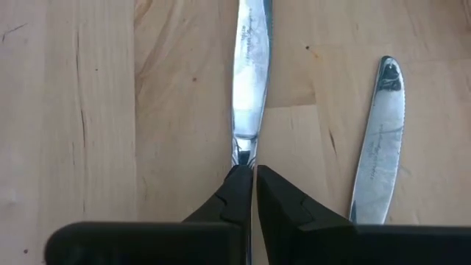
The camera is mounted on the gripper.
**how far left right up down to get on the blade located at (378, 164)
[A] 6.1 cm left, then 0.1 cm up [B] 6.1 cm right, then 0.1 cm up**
B

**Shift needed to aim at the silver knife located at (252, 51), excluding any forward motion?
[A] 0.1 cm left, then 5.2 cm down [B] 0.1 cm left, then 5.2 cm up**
B

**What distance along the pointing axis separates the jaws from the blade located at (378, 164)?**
0.8 cm.

